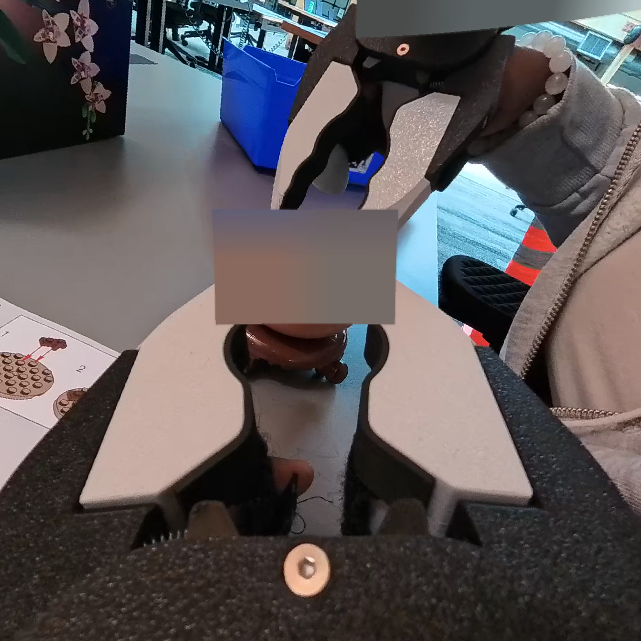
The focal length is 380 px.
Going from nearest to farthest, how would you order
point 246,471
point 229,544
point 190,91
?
point 229,544, point 246,471, point 190,91

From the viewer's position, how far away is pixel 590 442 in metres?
0.150

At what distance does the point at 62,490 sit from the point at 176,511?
19mm

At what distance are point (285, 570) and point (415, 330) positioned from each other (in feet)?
0.208

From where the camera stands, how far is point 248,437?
0.239 feet

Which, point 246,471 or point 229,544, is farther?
point 246,471

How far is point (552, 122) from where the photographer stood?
0.239m

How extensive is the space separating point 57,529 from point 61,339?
0.158 m

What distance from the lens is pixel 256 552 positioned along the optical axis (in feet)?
0.173

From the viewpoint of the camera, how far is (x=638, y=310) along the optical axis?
158 mm

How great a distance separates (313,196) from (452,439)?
40.9 centimetres

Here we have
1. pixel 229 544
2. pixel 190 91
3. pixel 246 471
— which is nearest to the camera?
pixel 229 544

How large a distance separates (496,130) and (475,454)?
9.39 inches

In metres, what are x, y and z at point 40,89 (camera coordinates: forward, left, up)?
(0.285, 0.219, 0.181)

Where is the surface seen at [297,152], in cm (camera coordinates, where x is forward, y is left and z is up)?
(19.8, 1.3, 8.8)

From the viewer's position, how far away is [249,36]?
4.448m

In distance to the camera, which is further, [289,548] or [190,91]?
[190,91]

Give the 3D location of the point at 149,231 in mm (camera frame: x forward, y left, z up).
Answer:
(282, 129, 68)

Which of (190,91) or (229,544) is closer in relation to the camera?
(229,544)

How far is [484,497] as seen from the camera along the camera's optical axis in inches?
2.53

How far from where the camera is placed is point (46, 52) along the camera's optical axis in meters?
0.274

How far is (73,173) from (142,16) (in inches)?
132.06

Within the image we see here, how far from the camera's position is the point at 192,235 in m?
0.300
